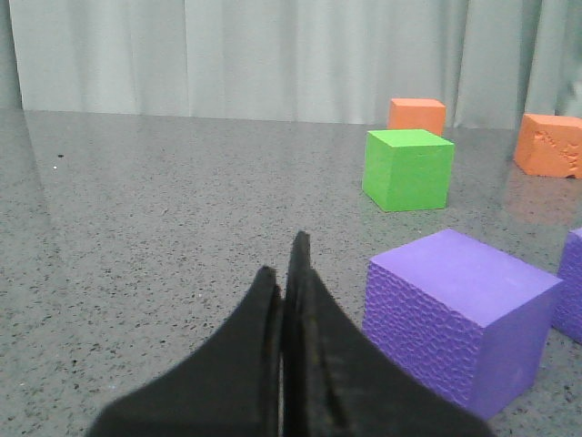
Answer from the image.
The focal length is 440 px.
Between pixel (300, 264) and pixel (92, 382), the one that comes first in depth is pixel (300, 264).
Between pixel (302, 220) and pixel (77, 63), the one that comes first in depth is pixel (302, 220).
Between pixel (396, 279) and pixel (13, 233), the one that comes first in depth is pixel (396, 279).
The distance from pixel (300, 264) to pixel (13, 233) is 32.0 centimeters.
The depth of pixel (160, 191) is 44.1 centimeters.
